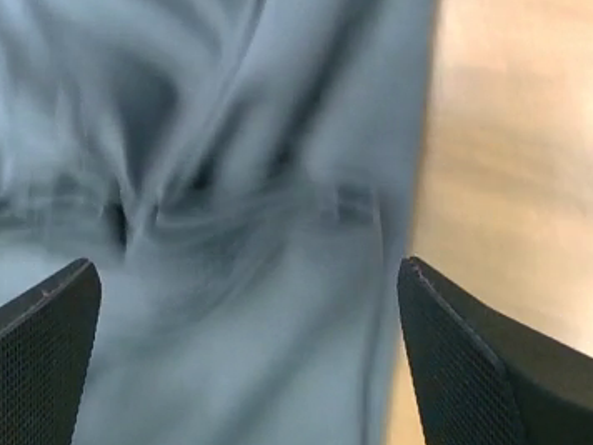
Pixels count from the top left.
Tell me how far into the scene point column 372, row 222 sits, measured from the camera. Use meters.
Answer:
0.233
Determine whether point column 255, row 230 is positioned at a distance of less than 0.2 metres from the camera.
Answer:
no
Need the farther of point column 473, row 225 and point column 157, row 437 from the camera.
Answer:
point column 157, row 437
